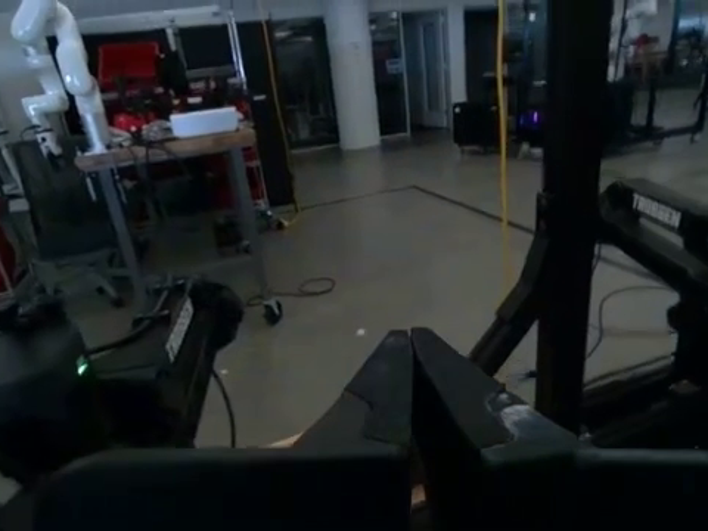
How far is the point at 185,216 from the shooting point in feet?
11.274

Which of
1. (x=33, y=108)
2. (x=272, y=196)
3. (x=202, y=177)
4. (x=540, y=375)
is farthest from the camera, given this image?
(x=272, y=196)

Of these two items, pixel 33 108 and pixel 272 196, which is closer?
pixel 33 108

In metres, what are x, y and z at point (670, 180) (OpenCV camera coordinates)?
(2.760, -0.739, 4.061)

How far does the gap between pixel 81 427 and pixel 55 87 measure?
2335mm

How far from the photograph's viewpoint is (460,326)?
232.9cm

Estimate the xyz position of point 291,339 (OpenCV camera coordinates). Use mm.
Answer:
(-313, 374, 2400)

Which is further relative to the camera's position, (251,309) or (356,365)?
(251,309)

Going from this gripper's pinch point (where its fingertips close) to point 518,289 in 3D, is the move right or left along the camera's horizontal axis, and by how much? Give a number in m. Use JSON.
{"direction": "right", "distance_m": 0.121}

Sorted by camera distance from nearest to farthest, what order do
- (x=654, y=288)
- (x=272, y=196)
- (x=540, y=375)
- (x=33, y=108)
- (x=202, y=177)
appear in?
(x=540, y=375) < (x=33, y=108) < (x=654, y=288) < (x=202, y=177) < (x=272, y=196)

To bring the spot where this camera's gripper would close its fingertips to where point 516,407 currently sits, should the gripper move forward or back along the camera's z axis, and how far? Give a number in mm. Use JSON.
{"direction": "back", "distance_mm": 41}

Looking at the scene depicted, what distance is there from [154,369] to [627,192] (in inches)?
24.28

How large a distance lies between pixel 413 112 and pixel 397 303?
4984mm

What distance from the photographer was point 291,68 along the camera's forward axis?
5.785 metres

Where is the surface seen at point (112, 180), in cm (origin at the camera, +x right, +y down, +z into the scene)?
(-107.8, -37.8, 215.9)

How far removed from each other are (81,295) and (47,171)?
800 millimetres

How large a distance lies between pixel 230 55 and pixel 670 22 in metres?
5.145

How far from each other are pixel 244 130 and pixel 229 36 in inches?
82.05

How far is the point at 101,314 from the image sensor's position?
2.870 m

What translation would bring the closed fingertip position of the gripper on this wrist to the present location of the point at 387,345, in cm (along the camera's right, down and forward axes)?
(-0.7, -0.4, -1.4)

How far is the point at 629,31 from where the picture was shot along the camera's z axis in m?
5.410

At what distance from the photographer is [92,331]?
2.695 meters

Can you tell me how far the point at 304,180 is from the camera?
5.494 m

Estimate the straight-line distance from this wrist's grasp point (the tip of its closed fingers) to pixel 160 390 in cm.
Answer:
25.6

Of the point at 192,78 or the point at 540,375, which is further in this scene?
the point at 192,78

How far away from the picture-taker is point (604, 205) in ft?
2.226

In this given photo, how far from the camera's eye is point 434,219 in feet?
12.896
